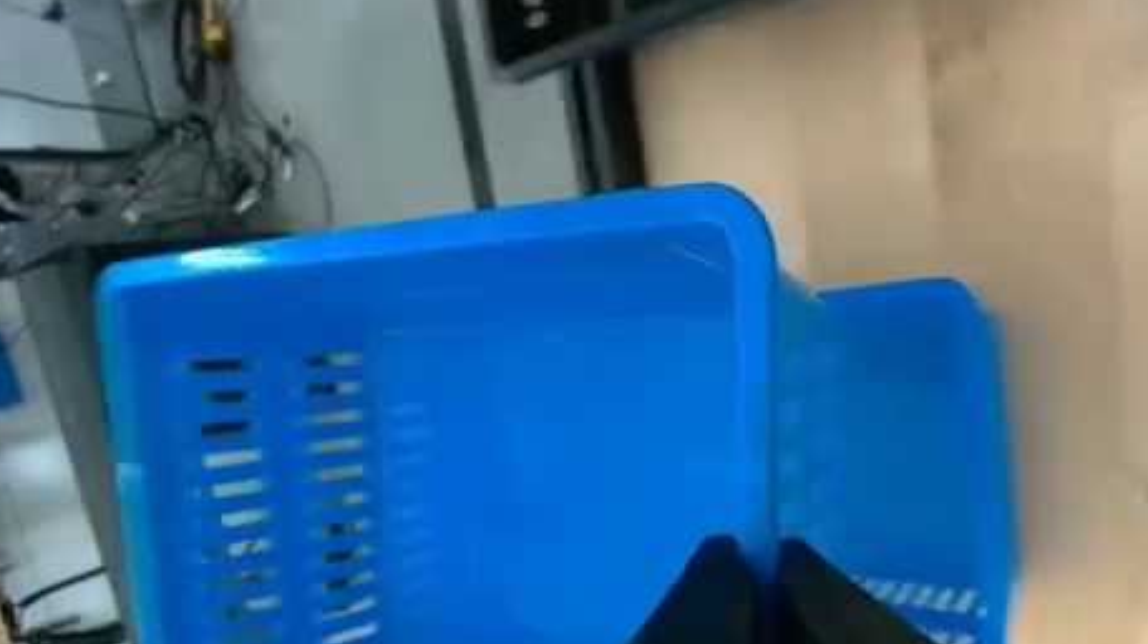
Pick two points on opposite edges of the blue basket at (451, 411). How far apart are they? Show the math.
Actual size ~ 22.1 cm
Edge pixels: (125, 520), (1000, 414)
Apparent size = sqrt((1000 - 125)**2 + (520 - 414)**2) = 881 px
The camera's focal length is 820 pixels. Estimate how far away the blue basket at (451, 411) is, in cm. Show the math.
Distance from the camera = focal length * actual size / apparent size = 820 * 22.1 / 881 = 20.6 cm
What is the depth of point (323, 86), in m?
1.853
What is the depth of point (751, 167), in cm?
28.0
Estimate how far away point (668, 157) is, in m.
0.300
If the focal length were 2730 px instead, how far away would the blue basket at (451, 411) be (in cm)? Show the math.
Distance from the camera = focal length * actual size / apparent size = 2730 * 22.1 / 881 = 68.5 cm
